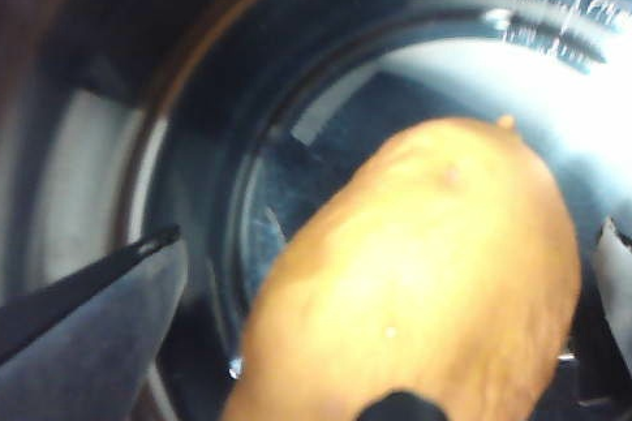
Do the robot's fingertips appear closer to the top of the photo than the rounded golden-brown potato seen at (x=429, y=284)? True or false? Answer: true
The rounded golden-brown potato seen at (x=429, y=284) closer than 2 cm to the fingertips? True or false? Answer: false
